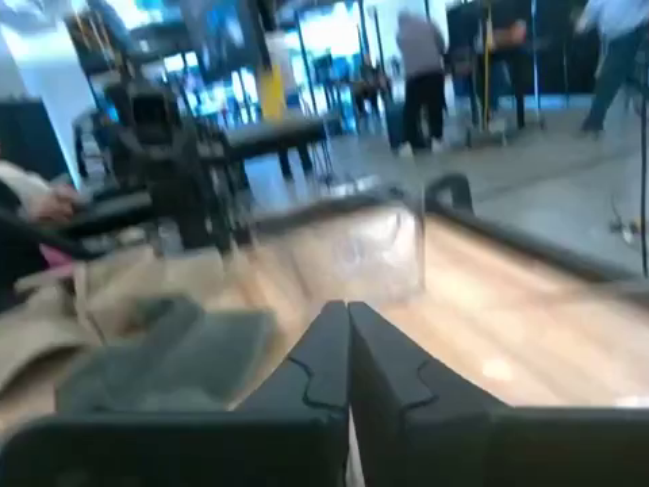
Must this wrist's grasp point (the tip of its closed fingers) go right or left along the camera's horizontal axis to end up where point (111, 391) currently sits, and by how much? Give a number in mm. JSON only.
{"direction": "left", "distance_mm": 198}

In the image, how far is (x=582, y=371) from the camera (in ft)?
1.089

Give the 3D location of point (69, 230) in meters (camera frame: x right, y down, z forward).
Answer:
(-0.561, -0.028, 0.942)

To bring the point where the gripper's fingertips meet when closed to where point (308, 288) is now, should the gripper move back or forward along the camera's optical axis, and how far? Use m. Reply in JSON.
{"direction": "forward", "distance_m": 0.441}

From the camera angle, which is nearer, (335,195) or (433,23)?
(335,195)

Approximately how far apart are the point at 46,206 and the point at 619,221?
8.456 feet

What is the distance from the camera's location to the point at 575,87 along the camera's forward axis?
4473mm

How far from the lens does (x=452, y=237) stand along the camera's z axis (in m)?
0.614

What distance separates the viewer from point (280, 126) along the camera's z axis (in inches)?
39.84

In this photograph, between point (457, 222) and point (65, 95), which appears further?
point (65, 95)

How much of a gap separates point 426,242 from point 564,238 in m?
2.008

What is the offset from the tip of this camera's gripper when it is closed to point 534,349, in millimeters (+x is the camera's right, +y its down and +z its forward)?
(166, 68, 255)

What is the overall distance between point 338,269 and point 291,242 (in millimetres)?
161

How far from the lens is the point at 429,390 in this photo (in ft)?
0.211

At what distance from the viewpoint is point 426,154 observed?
4572mm

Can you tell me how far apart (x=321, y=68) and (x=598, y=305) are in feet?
14.082

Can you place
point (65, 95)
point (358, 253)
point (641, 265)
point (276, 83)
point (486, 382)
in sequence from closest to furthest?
point (486, 382)
point (358, 253)
point (276, 83)
point (641, 265)
point (65, 95)

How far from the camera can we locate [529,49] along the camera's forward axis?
13.887 feet

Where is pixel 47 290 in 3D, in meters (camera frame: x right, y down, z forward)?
(-0.375, 0.063, 0.579)

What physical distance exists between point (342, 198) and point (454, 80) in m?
4.112

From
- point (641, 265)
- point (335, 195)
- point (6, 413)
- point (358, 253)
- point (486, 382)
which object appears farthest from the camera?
point (641, 265)

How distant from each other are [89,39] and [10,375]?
166.90 inches

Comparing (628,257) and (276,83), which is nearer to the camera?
(276,83)

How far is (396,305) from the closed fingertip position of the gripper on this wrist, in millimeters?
373

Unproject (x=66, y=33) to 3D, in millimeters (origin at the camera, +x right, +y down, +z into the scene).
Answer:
(-2253, -1840, 3735)

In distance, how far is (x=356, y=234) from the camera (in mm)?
700

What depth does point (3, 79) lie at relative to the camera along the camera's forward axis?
12.139ft
